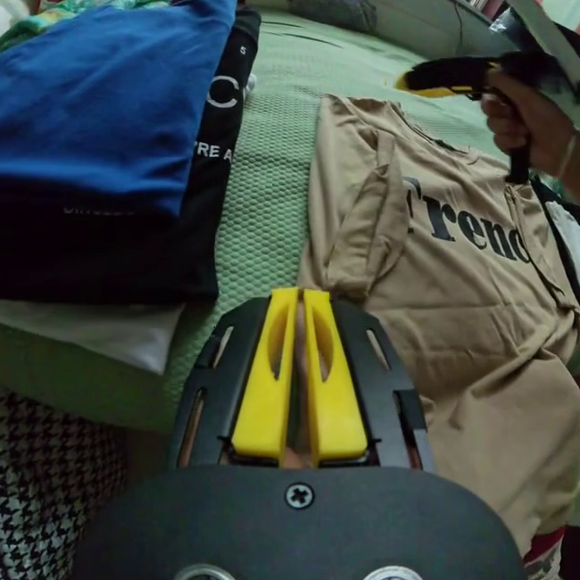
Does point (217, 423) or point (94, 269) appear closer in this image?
point (217, 423)

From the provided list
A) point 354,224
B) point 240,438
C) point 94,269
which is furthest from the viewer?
point 354,224

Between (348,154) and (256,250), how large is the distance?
6.57 inches

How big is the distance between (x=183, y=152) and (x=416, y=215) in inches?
9.58

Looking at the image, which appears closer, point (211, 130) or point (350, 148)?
point (211, 130)

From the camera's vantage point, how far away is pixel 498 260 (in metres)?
0.271

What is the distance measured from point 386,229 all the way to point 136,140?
0.233m

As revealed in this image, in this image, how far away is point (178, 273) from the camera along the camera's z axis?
164 mm

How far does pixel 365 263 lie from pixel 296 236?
2.70 inches

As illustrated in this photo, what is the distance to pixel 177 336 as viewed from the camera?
0.602 feet

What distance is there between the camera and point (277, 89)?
31.1 cm

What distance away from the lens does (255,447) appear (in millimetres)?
60

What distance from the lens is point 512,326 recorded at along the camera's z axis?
23.5cm

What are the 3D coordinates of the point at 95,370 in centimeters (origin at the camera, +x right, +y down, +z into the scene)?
(-16.2, 6.4, 16.6)

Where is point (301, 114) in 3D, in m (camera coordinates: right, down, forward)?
(0.012, -0.235, 0.291)

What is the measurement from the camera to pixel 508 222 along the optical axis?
31.5 cm

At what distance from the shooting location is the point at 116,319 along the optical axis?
0.516 ft

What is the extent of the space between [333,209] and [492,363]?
0.251 m

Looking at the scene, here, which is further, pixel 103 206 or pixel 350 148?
pixel 350 148

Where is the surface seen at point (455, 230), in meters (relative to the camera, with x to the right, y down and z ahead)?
(0.205, -0.077, 0.267)

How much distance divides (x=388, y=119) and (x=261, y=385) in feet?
1.422

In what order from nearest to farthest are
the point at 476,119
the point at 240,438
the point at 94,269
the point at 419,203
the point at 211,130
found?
1. the point at 240,438
2. the point at 94,269
3. the point at 211,130
4. the point at 419,203
5. the point at 476,119

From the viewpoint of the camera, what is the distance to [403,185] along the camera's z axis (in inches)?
10.51
